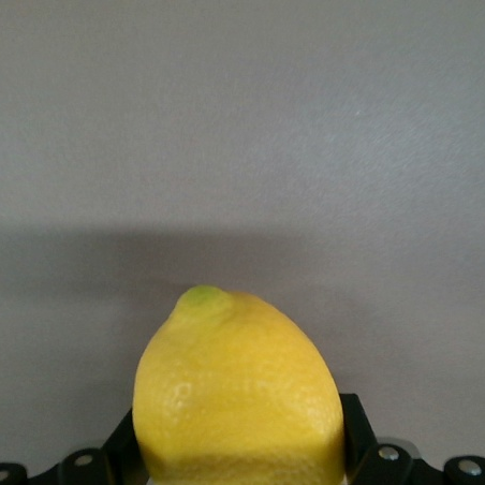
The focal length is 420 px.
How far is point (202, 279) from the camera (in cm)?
17.7
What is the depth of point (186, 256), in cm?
17.6
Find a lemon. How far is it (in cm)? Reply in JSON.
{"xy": [238, 412], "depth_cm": 11.2}
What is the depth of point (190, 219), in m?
0.174
